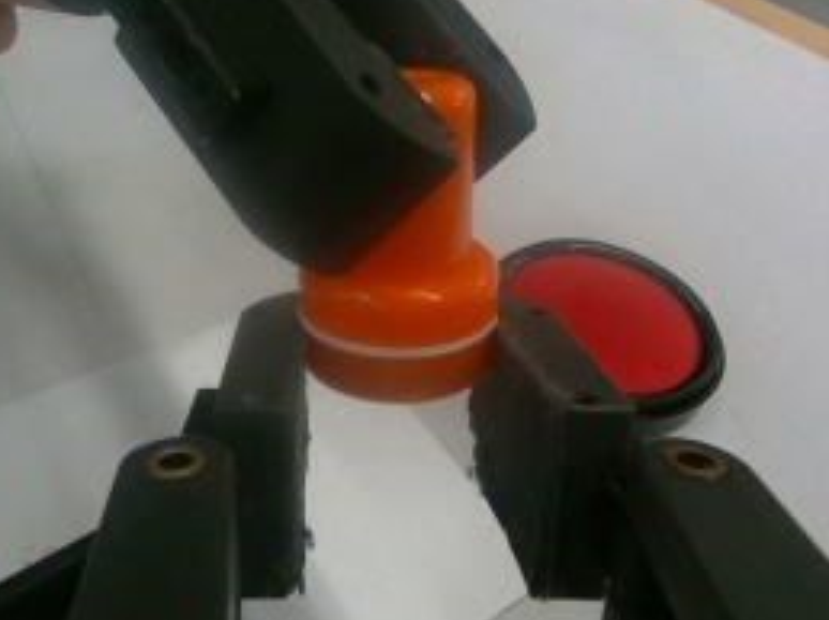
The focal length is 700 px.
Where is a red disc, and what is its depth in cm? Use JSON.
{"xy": [628, 316], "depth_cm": 20.2}
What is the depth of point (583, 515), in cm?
7.5
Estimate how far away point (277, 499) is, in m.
0.07
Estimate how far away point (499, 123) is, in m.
0.09
